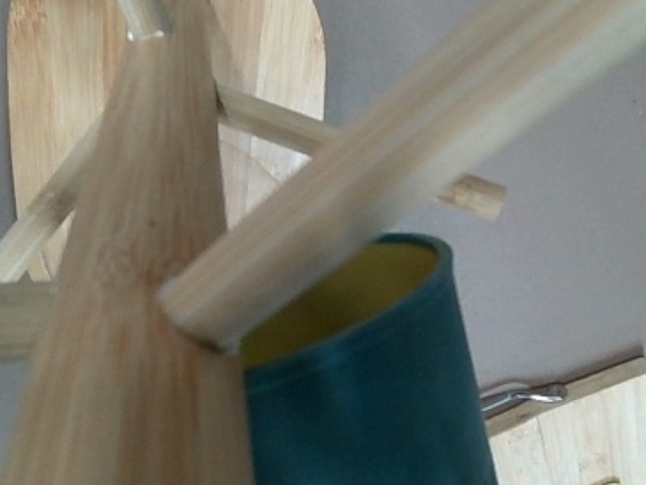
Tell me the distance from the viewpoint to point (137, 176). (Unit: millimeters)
Approx. 127 mm.
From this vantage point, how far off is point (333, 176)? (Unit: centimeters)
Approx. 8.4 cm.
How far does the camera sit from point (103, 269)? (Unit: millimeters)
Approx. 105 mm.
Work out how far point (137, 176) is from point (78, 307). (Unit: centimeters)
Approx. 3.5 cm.
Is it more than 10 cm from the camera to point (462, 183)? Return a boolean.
True
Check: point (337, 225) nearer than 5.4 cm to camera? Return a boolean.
False
